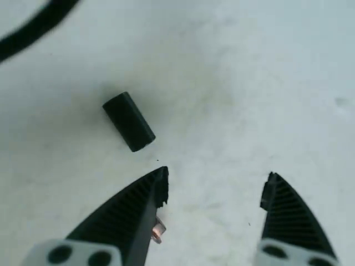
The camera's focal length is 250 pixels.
The depth of the surface at (292, 38) exceeds that of the short black sleeve at (128, 122) by 62 mm.
The distance between the lens and the surface at (134, 74) is 165 mm.
By my estimate, the surface at (11, 206) is 140 mm from the camera.
The segment joining the surface at (11, 206) and the short black sleeve at (128, 122) has a length of 80 mm.
The camera sees the surface at (236, 235) at a depth of 190 mm.
The surface at (297, 257) sits 73 mm from the camera.
